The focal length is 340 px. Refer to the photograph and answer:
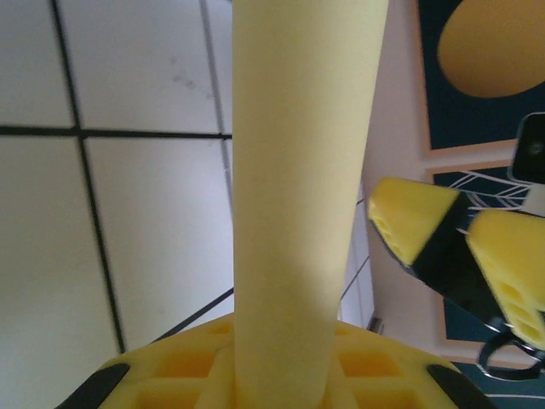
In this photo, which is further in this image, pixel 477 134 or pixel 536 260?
pixel 477 134

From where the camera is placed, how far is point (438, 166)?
57.0 cm

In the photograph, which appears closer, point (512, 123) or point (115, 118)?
point (115, 118)

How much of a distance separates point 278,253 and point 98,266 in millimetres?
115

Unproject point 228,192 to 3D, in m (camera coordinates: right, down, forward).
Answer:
(-0.028, -0.010, 0.225)

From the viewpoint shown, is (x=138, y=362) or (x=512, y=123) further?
(x=512, y=123)

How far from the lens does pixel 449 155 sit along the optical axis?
0.562 m

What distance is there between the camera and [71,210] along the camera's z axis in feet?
0.426

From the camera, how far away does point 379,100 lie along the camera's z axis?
1.942 ft

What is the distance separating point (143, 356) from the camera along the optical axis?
0.067m

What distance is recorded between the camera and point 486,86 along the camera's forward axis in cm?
52.9

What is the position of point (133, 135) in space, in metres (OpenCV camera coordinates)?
(-0.065, -0.033, 0.158)

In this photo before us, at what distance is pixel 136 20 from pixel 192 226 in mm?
108

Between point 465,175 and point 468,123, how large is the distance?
0.273ft

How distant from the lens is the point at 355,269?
1.653 ft

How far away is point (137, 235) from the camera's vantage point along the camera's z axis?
0.515 feet

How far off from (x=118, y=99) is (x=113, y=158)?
0.091 feet
